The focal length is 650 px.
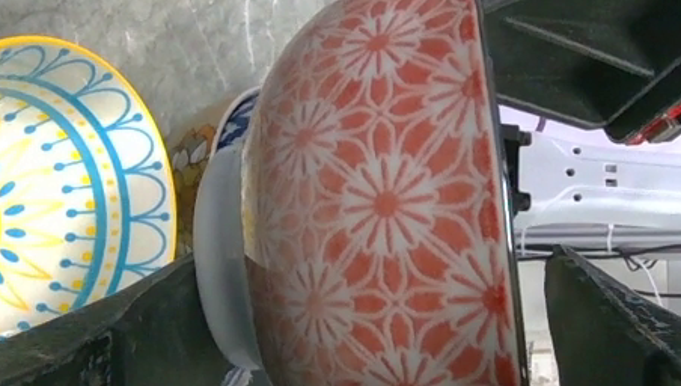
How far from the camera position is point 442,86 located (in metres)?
0.098

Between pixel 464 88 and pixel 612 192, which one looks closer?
pixel 464 88

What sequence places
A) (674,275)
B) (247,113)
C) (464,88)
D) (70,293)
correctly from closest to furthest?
(464,88) → (70,293) → (247,113) → (674,275)

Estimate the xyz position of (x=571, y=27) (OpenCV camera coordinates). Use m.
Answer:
(0.058, -0.041, 0.156)

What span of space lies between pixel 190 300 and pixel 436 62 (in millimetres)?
62

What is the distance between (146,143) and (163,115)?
0.344ft

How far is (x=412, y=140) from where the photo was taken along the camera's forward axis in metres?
0.098

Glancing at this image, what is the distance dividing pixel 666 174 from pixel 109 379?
43.6 cm

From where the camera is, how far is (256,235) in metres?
0.112

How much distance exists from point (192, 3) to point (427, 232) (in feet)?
1.100

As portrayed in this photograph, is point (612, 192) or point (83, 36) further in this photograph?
point (612, 192)

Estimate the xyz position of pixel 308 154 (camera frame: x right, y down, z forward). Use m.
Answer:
(-0.005, -0.006, 0.106)

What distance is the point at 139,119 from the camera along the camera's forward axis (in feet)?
0.867

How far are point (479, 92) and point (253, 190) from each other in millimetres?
42

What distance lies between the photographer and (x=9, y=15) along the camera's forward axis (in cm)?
29.1

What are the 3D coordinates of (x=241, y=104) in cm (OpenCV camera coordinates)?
(-4.7, -4.3, 32.6)

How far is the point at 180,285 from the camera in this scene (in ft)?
0.385

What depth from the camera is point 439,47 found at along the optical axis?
3.96 inches

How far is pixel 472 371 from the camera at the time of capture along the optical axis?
3.66 inches

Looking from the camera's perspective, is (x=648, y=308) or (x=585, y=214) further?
(x=585, y=214)

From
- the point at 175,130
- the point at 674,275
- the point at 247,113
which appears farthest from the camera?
the point at 674,275

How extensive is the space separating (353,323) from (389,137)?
29 millimetres

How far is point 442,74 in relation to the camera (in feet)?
0.324
